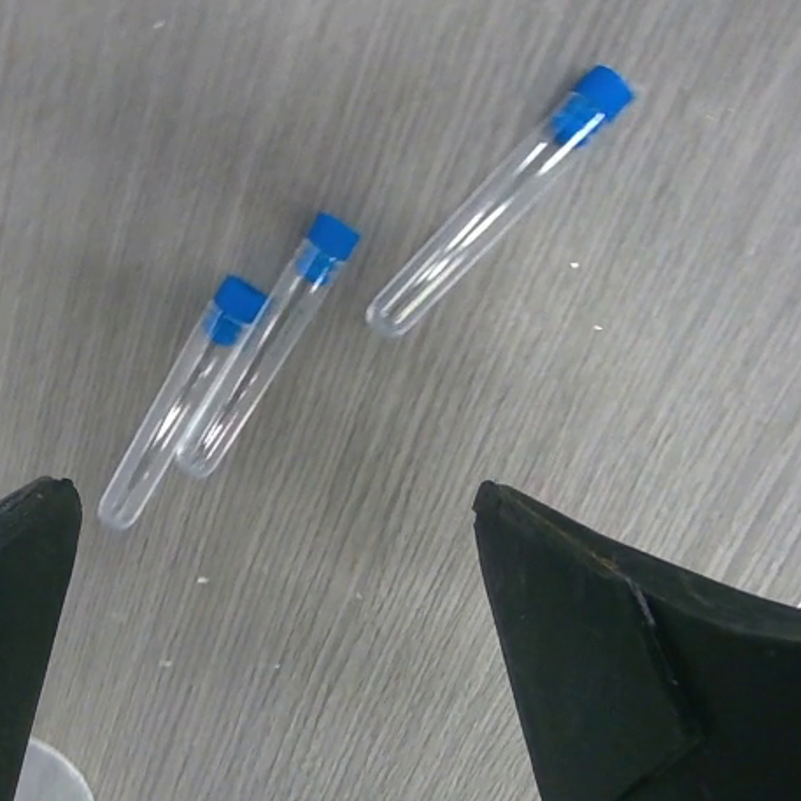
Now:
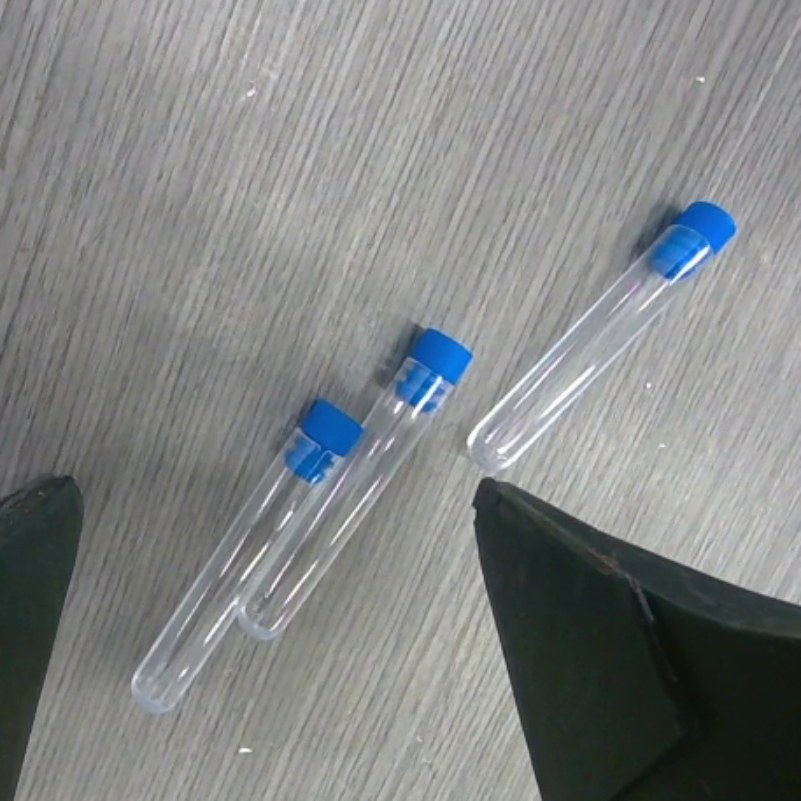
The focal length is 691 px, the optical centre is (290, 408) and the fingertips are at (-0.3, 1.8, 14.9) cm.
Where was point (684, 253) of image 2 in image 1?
[579, 122]
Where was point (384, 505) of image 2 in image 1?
[294, 363]
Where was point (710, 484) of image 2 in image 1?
[663, 372]
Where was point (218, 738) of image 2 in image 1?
[179, 566]
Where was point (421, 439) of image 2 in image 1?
[321, 308]
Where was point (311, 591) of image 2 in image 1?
[236, 436]
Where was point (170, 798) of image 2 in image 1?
[146, 610]
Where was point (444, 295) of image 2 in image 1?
[343, 183]
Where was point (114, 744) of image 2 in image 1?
[99, 556]
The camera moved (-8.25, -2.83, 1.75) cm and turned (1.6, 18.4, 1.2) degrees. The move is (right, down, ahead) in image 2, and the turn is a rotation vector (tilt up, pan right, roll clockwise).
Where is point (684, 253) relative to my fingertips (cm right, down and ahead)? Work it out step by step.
Same point in image 1: (579, 122)
Lens distortion: small
Corrected for the turn = (579, 122) rotated by (-1.6, -18.4, -1.2) degrees = (335, 161)
Disparity in x = 335 - 684 = -349 px
Pixels from centre = 335 - 290 = 45 px
Depth = (focal length · move right - pixels from centre · move ahead) / disparity = (691 · (-8.25) - 45 · 1.75) / (-349) = (-5700.75 - 78.75) / (-349) = -5779.5 / (-349) = 16.6 cm
Right of the camera ≈ 9.6 cm
Down from the camera ≈ -3.8 cm
From the fingertips = (right, down, depth) - fingertips = (9.6, -3.8, 16.6) - (-0.3, 1.8, 14.9) = (9.9, -5.6, 1.7) cm
Would the fingertips close on that exact spot? no
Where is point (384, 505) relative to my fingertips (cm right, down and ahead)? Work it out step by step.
Same point in image 1: (294, 363)
Lens distortion: small
Corrected for the turn = (294, 363) rotated by (-1.6, -18.4, -1.2) degrees = (64, 383)
Disparity in x = 64 - 384 = -320 px
Pixels from centre = 64 - 290 = -226 px
Depth = (focal length · move right - pixels from centre · move ahead) / disparity = (691 · (-8.25) - (-226) · 1.75) / (-320) = (-5700.75 - (-395.5)) / (-320) = -5305.25 / (-320) = 16.6 cm
Right of the camera = (x - centre x) · depth / focal length = (384 - 290) · 16.6 / 691 = 2.3 cm
Down from the camera = (y - centre y) · depth / focal length = (505 - 408) · 16.6 / 691 = 2.3 cm
From the fingertips = (right, down, depth) - fingertips = (2.3, 2.3, 16.6) - (-0.3, 1.8, 14.9) = (2.6, 0.5, 1.7) cm
Would the fingertips close on that exact spot? maybe
